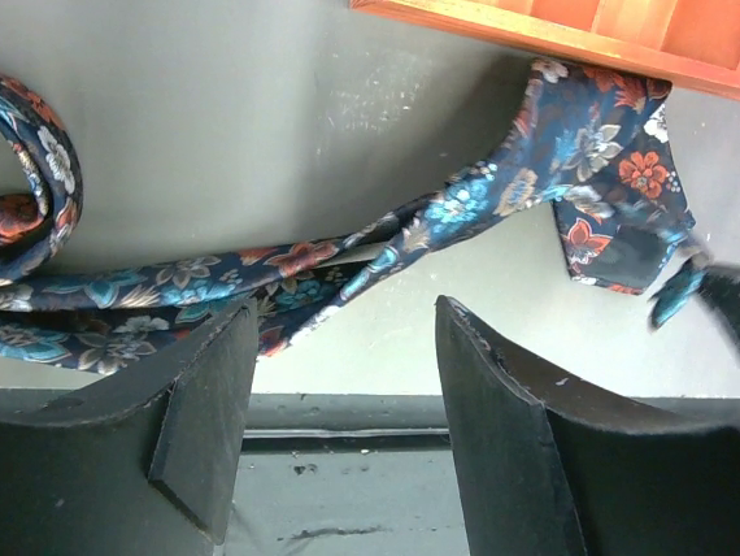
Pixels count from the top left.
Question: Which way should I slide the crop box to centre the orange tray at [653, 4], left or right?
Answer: Right

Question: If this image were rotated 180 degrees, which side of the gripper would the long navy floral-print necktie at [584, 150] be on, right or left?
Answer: Left

